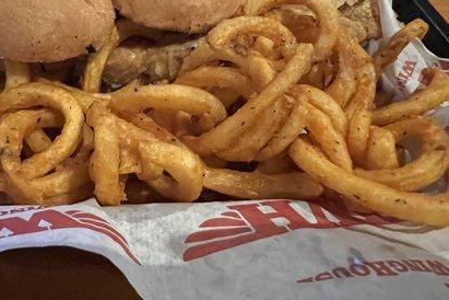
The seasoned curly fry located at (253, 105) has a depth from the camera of 39.2 cm.
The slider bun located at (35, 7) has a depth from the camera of 42.3 cm.
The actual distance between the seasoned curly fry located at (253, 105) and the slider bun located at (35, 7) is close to 12.7 cm.
